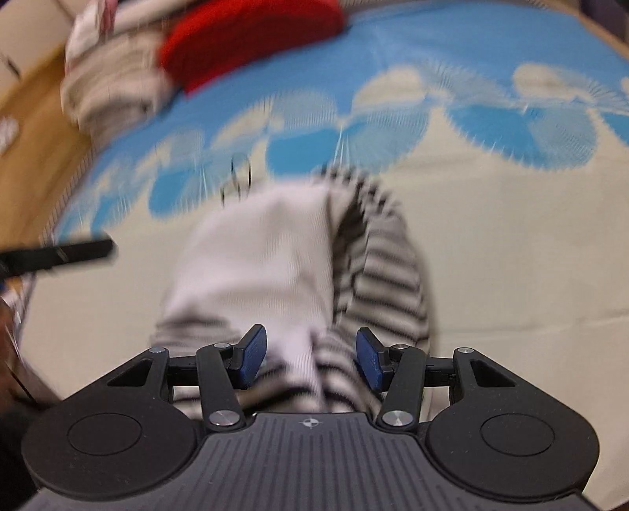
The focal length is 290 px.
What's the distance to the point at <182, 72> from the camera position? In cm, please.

72.2 centimetres

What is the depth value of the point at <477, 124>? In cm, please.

33.2 centimetres

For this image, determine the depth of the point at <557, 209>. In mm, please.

238 millimetres

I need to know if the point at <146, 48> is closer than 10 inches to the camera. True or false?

false

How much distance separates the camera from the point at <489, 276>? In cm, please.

24.2 centimetres

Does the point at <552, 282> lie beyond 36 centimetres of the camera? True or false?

false

